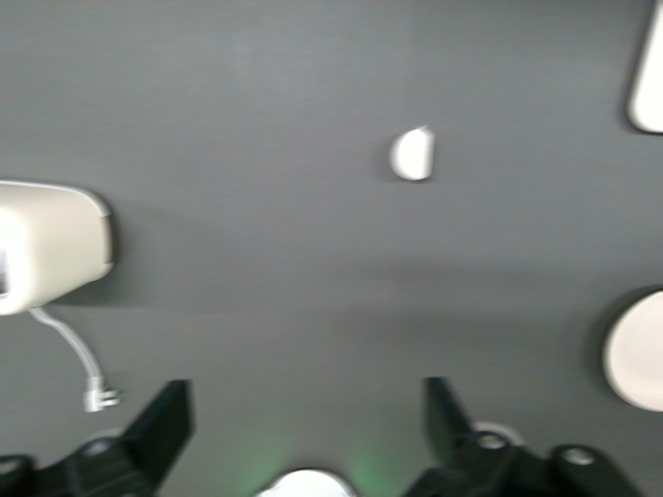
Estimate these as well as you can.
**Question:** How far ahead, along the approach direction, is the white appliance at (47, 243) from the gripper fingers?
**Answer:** About 11.3in

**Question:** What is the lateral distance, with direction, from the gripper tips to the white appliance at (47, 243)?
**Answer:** Left by 12.4in

